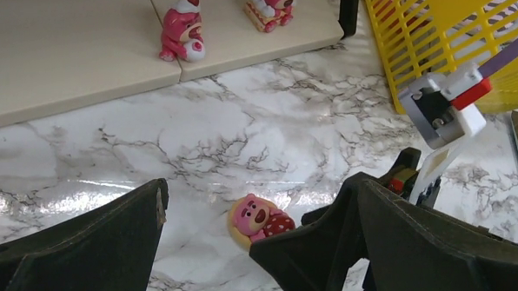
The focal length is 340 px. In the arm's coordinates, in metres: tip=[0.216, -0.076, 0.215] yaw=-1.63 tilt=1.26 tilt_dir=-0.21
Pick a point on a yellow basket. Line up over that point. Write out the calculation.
Yellow basket: at (448, 11)
Spot straight below the gripper: (179, 231)
Gap right in the image ≈ 0.255 m
Gap up in the image ≈ 0.245 m
Image right, in the arm's axes = (cos(yaw), sin(yaw)) = (cos(-1.63), sin(-1.63)) = (-0.059, -0.998)
Image up, in the arm's axes = (-sin(yaw), cos(yaw)) = (0.998, -0.059)
Move = gap right * image right + gap up * image up = 0.255 * (-0.059, -0.998) + 0.245 * (0.998, -0.059) = (0.229, -0.269) m
Target = tip + move = (0.216, -0.076) + (0.229, -0.269) = (0.445, -0.345) m
Length of the move = sqrt(0.229^2 + (-0.269)^2) = 0.353 m
Already lined up (within 0.02 m)? 0.353 >= 0.02, so no
